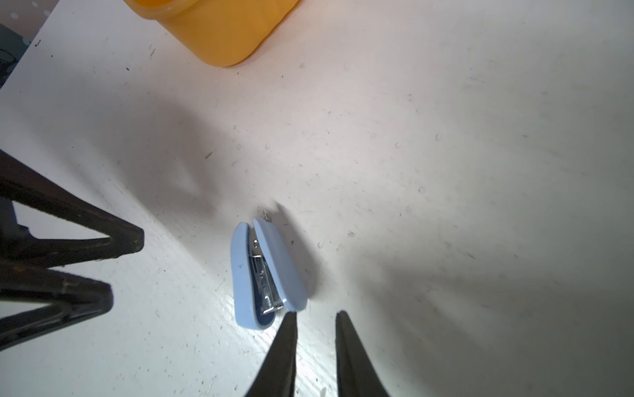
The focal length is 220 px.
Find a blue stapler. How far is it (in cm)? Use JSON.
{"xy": [269, 288], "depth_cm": 13.0}
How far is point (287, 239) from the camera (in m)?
0.154
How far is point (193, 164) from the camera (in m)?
0.193
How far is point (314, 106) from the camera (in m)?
0.171
